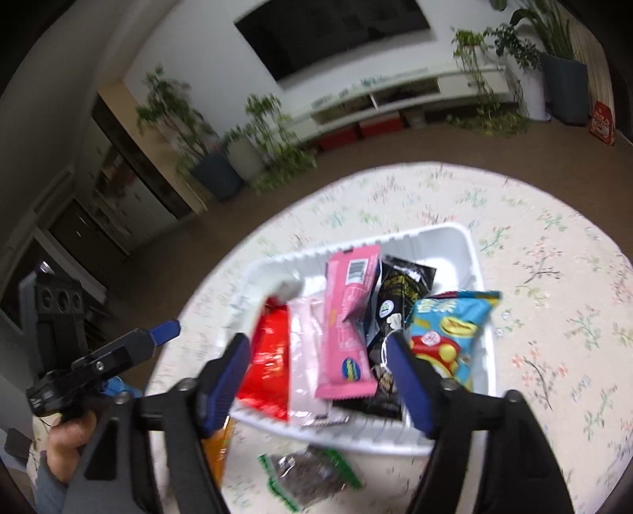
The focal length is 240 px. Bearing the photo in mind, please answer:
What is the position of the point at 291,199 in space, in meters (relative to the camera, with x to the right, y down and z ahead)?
(-0.174, -0.497, 1.540)

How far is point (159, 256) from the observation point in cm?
240.1

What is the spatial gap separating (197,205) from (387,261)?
2.784 meters

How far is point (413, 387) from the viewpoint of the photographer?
3.17 inches

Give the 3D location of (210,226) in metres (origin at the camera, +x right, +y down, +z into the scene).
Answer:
(-1.000, -0.449, 2.059)

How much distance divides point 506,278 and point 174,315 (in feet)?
5.739

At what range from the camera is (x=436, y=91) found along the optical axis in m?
1.160

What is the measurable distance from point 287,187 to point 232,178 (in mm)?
706

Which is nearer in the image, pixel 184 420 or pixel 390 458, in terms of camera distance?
pixel 184 420

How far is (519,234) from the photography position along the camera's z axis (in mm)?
181

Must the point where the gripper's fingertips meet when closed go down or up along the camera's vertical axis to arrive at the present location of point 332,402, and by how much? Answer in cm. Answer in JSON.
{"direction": "down", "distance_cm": 5.7}

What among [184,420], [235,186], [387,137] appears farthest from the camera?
[235,186]

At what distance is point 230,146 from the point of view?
5.665ft

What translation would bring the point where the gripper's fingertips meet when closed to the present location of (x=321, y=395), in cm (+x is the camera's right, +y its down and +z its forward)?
(0.1, 4.7, 2.4)

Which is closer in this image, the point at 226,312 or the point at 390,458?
the point at 390,458

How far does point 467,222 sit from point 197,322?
1.324 feet

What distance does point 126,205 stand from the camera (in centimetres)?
261.9

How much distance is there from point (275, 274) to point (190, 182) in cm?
255.2

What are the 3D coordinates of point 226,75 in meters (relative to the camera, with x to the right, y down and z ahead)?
(-0.770, -1.673, 1.410)

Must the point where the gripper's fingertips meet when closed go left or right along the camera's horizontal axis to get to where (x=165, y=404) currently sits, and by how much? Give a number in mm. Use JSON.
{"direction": "left", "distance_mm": 49}

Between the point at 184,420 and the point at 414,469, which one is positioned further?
the point at 414,469

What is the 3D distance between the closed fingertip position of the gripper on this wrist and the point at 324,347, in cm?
3.9

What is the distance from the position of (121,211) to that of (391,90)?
3836 millimetres

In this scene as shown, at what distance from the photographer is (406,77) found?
1165mm

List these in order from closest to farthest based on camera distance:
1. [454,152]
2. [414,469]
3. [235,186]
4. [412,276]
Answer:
[414,469] < [412,276] < [454,152] < [235,186]

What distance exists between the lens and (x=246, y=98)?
1.588 metres

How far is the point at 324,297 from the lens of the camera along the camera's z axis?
182 mm
